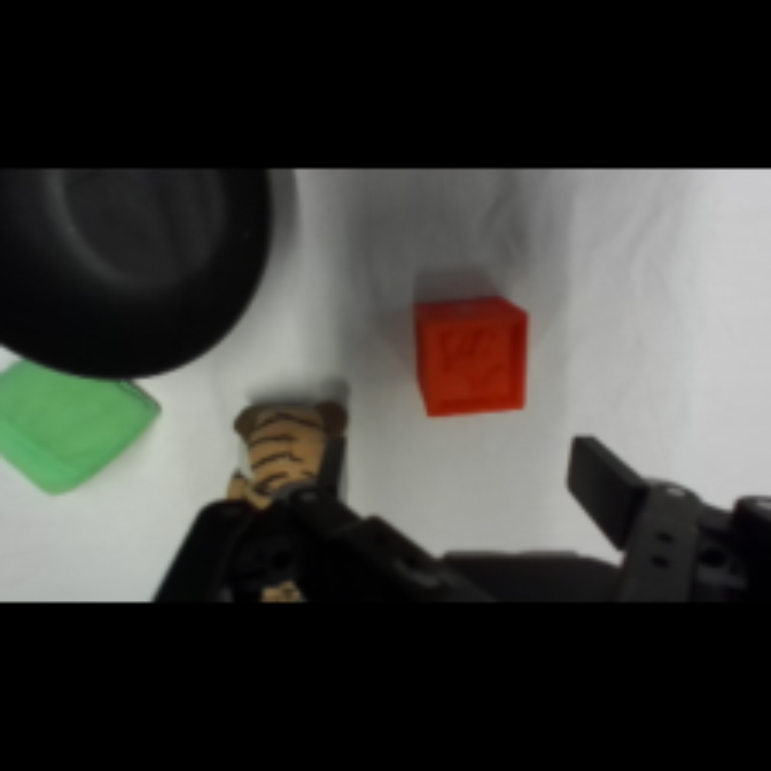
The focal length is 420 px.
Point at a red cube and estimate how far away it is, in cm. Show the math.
Position in the image: (469, 356)
Opposite edges: (418, 356), (524, 356)
Span in the image = 524 - 418 = 106 px
Actual span ≈ 5.8 cm
Depth = focal length × actual span / span in the image = 420 × 5.8 / 106 = 23.0 cm
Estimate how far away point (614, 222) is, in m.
0.249
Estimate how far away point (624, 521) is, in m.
0.119
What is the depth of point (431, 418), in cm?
29.3
